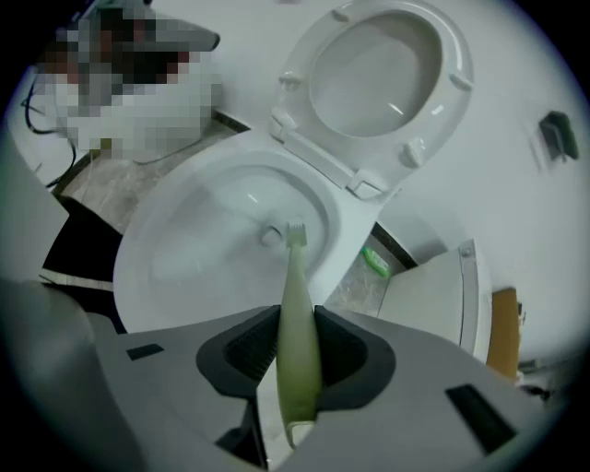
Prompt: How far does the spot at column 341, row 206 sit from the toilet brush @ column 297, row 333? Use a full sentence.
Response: The distance of the toilet brush @ column 297, row 333 from the spot at column 341, row 206 is about 24.1 cm.

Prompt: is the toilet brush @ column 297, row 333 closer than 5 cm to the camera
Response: No

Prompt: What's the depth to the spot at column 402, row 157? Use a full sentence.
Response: The camera sees the spot at column 402, row 157 at a depth of 19.8 cm.

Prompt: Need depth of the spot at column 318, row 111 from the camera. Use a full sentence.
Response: From the lens, the spot at column 318, row 111 is about 21.4 cm away.

